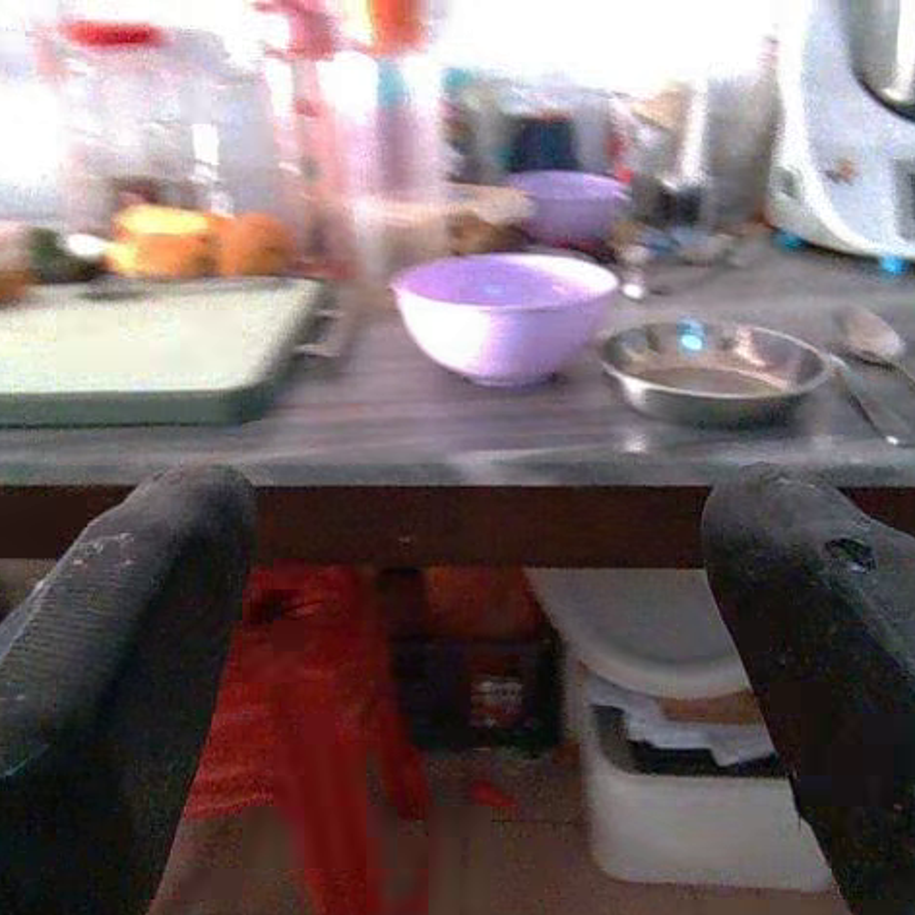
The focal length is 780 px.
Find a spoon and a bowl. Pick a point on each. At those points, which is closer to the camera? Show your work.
Spoon: pixel (869, 338), depth ≈ 53.8 cm
Bowl: pixel (499, 318), depth ≈ 44.0 cm
Depths: 44.0 < 53.8
Closer to the camera: bowl
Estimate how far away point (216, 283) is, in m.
0.675
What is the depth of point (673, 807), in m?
0.843
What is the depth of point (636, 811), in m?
0.850
